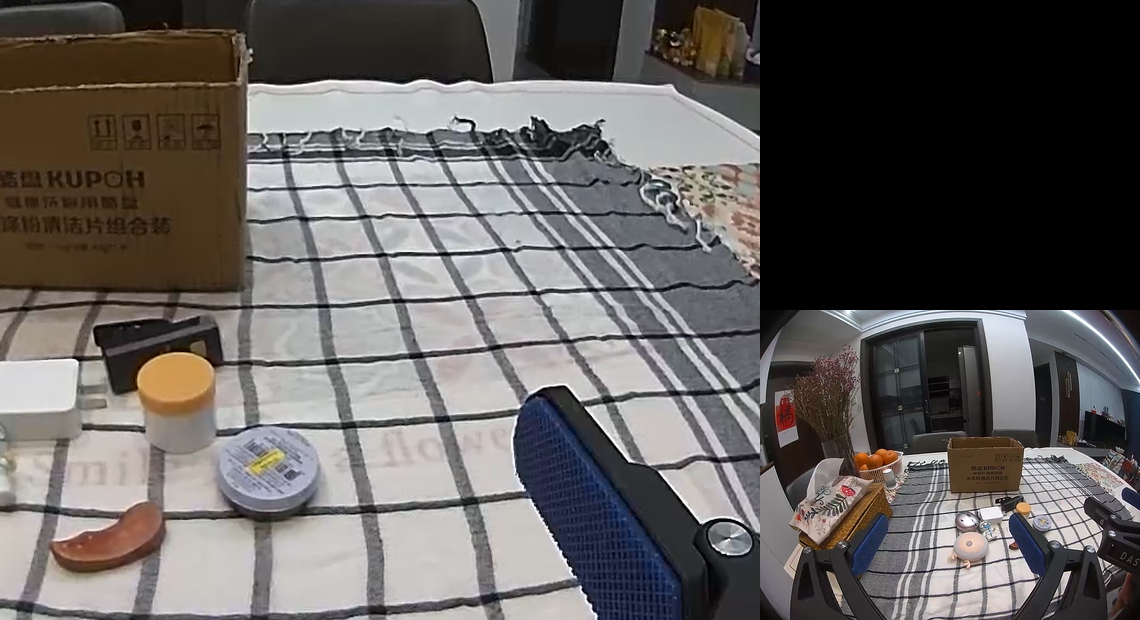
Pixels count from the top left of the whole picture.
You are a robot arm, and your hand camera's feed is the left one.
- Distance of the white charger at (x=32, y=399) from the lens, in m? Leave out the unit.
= 0.324
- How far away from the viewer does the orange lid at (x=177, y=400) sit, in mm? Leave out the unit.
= 320
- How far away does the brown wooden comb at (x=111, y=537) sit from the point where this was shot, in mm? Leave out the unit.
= 281
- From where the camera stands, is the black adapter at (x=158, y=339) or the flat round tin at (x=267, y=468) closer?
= flat round tin
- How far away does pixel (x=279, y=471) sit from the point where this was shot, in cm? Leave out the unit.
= 31.8
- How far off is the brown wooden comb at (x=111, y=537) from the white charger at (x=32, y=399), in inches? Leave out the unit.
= 3.7
